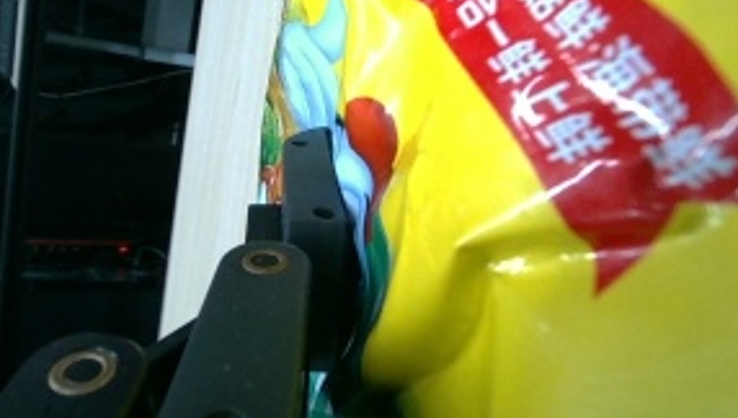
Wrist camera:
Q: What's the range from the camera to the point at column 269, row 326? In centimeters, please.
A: I'd say 6.6 centimeters.
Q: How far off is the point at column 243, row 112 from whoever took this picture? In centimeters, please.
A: Around 42.3 centimeters.
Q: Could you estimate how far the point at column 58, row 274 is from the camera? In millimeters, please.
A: 1856 millimeters.
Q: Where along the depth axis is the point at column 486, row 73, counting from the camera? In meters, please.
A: 0.072 meters or so.
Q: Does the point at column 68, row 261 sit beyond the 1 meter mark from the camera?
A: yes
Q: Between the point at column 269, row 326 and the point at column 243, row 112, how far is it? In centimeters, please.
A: Just about 37.8 centimeters.
